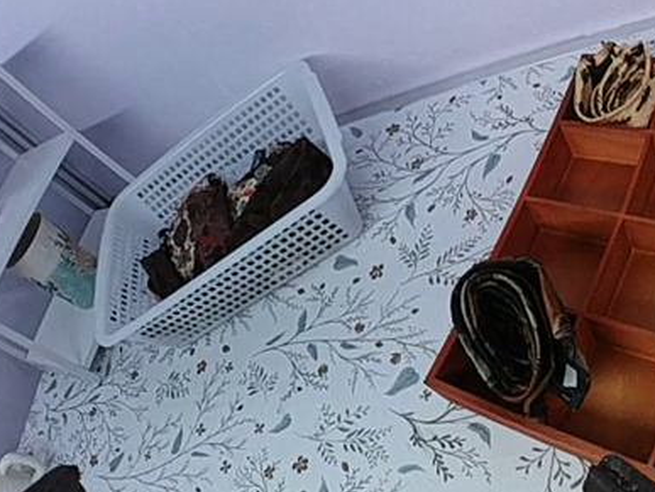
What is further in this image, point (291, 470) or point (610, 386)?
point (291, 470)

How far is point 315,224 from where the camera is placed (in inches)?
21.61

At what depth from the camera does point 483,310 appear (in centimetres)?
36.6

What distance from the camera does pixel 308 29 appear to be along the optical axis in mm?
651

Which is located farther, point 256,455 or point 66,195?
point 66,195

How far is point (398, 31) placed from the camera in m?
0.63

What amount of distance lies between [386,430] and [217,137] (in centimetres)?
43.5

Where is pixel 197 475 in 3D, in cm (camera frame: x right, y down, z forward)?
(-13.4, 24.0, 55.9)

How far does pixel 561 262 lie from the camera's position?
451 millimetres

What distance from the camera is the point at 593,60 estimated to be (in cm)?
45.0

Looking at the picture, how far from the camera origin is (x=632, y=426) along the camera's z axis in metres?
0.35

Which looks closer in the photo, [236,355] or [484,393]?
[484,393]

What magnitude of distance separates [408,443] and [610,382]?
0.17 metres

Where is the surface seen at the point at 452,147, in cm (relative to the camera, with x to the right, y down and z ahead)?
(13.3, -10.3, 59.6)

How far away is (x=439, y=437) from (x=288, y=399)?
6.53 inches

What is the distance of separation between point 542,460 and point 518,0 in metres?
0.46

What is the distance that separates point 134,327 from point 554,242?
0.42 meters

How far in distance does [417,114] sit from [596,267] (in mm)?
308

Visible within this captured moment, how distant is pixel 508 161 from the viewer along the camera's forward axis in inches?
21.36

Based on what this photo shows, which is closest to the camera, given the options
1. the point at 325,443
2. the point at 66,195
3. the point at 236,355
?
the point at 325,443

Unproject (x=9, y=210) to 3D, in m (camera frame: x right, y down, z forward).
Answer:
(-0.446, -0.044, 0.725)

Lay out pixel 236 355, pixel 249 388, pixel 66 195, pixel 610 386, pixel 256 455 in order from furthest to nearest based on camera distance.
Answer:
pixel 66 195
pixel 236 355
pixel 249 388
pixel 256 455
pixel 610 386

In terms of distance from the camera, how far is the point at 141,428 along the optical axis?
0.65m
